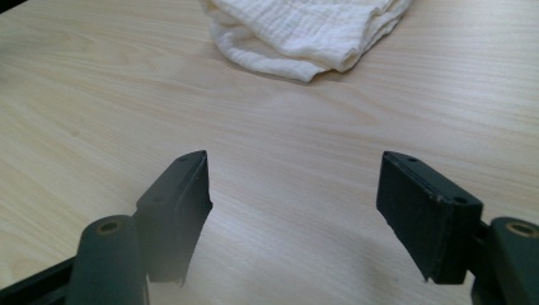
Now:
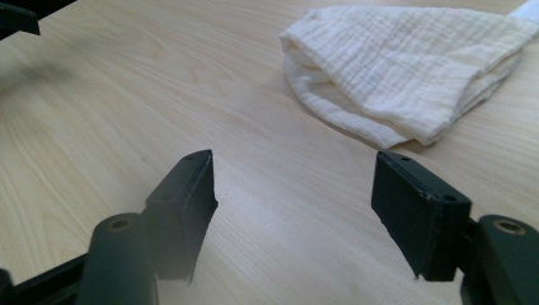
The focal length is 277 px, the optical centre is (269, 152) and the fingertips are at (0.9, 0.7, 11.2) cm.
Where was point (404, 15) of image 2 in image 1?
out of view
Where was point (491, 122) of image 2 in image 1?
[395, 48]
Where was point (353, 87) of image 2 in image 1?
[271, 33]
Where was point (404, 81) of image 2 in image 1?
[318, 26]
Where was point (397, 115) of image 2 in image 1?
[311, 47]
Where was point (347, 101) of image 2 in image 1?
[270, 49]
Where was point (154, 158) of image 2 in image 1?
[86, 131]
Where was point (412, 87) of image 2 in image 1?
[325, 29]
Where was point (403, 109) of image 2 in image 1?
[317, 44]
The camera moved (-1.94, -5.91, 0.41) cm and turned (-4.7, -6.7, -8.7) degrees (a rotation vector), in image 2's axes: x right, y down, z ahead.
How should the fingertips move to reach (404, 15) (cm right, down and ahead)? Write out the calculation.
Same point in image 1: out of view, so can't triangulate
Depth by eye ~ 22.1 cm
Right of the camera = (x - centre x) * depth / focal length = (404 - 269) * 22.1 / 277 = 10.8 cm
Down from the camera = (y - centre y) * depth / focal length = (15 - 152) * 22.1 / 277 = -10.9 cm
Offset = (right, down, depth) - fingertips = (10.8, -10.9, 22.1) - (0.9, 0.7, 11.2) = (9.9, -11.6, 10.9) cm
Between the fingers? no
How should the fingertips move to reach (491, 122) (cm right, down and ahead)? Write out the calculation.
Same point in image 1: (395, 48)
Lens distortion: small
With the camera's turn undone = (395, 48) rotated by (4.7, 6.7, 8.7) degrees = (460, 38)
Parallax in y = 38 - 122 = -84 px
Pixels from centre = 38 - 152 = -114 px
Depth = (focal length * move down - pixels from centre * move ahead) / parallax = (277 * (-5.91) - (-114) * 0.41) / (-84) = (-1637.07 - (-46.74)) / (-84) = -1590.33 / (-84) = 18.9 cm
Right of the camera ~ 15.3 cm
Down from the camera ~ -2.0 cm
Offset = (right, down, depth) - fingertips = (15.3, -2.0, 18.9) - (0.9, 0.7, 11.2) = (14.4, -2.7, 7.7) cm
Between the fingers? no
